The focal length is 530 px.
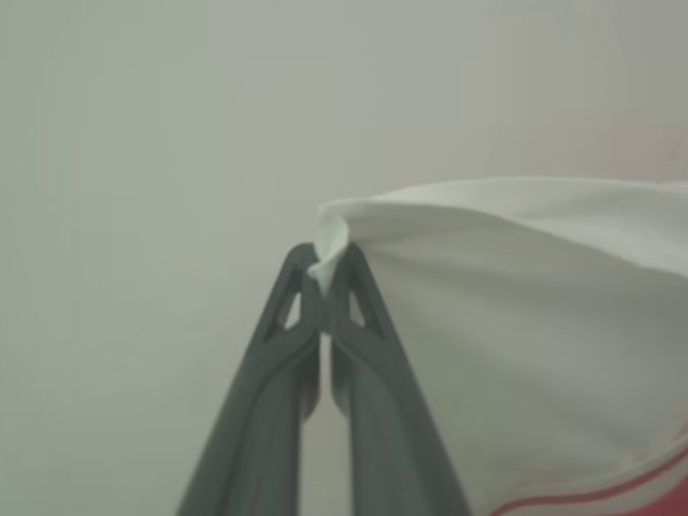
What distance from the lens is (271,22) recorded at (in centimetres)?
27.5

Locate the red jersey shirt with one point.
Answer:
(626, 357)

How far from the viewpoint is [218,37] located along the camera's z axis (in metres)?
0.273

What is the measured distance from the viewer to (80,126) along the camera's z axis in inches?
10.80

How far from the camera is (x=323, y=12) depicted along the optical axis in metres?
0.277
